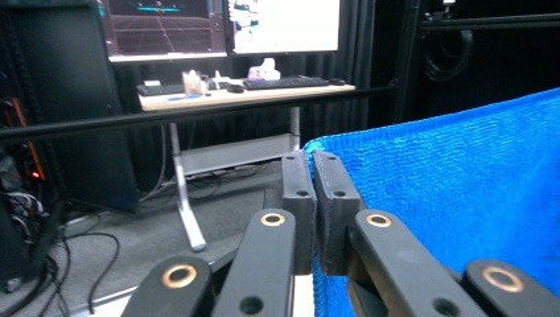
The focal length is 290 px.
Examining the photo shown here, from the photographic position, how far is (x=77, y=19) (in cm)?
114.4

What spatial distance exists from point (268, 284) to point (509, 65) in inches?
55.72

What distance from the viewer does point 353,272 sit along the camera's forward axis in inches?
2.93

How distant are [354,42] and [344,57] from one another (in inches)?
4.88

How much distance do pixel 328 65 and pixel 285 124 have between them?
54.7 cm

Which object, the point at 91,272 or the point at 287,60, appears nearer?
the point at 91,272

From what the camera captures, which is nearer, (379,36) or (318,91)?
(318,91)

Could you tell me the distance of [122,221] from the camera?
5.361 ft

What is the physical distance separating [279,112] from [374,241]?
6.716 ft

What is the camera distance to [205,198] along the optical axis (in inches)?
72.54

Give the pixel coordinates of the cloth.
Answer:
(455, 198)

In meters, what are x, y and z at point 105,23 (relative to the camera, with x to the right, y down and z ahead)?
(-0.732, -0.567, 1.187)

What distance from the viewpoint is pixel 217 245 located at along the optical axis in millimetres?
1448

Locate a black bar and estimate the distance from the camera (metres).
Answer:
(200,115), 0.982 metres

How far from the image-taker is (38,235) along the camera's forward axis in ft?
4.364

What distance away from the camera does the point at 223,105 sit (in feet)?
3.446

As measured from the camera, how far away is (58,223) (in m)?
1.515

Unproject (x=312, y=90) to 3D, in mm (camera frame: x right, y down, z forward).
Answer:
(145, -308, 1293)

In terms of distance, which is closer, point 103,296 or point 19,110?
point 103,296
